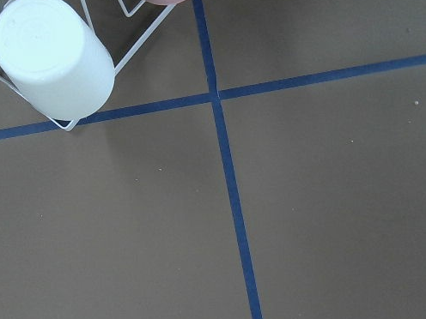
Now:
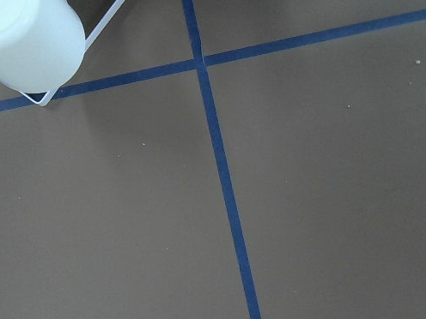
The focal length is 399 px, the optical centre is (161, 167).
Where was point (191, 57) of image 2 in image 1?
[207, 90]
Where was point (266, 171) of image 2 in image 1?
[274, 198]
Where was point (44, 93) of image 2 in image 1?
[71, 120]
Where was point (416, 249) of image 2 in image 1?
[414, 278]
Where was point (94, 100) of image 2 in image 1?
[116, 127]
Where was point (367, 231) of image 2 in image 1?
[368, 259]
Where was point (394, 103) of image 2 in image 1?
[394, 140]
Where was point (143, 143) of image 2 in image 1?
[160, 169]
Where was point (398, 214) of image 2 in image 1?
[397, 244]
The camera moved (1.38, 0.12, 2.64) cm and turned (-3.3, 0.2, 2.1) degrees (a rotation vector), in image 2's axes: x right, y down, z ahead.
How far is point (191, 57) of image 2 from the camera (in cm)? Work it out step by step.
In image 1: (207, 90)
Lens distortion: small
Corrected for the turn = (207, 90) rotated by (3.3, -0.2, -2.1) degrees = (203, 64)
Disparity in x = 203 - 191 = 12 px
Pixels from centre = 203 - 161 = 42 px
Depth = (focal length * move right - pixels from centre * move ahead) / disparity = (399 * 1.38 - 42 * 2.64) / 12 = (550.62 - 110.88) / 12 = 439.74 / 12 = 36.6 cm
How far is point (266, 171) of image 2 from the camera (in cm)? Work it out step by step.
In image 1: (274, 198)
Lens distortion: small
Corrected for the turn = (274, 198) rotated by (3.3, -0.2, -2.1) degrees = (273, 171)
Disparity in x = 273 - 266 = 7 px, too small to triangulate
Depth by eye ≈ 37.1 cm
